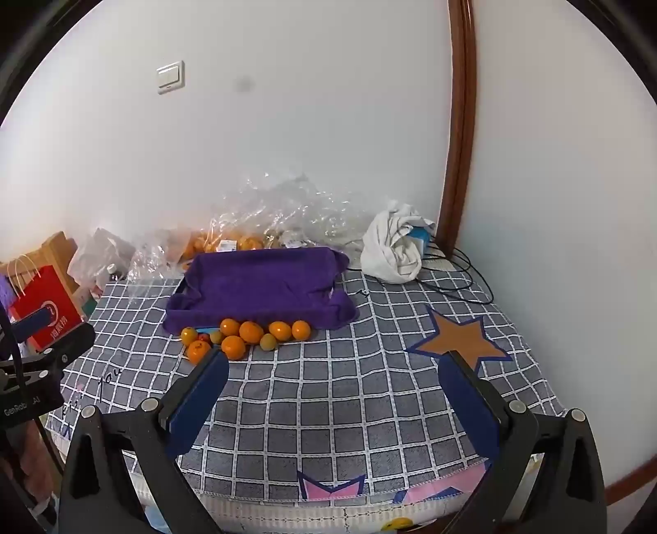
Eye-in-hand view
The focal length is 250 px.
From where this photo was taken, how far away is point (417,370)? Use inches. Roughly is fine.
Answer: 14 in
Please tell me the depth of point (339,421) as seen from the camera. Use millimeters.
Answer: 295 mm
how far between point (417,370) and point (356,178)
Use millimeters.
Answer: 529 mm
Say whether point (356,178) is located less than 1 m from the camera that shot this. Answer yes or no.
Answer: yes
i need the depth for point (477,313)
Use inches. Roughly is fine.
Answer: 18 in
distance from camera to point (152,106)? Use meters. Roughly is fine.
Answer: 0.45 m
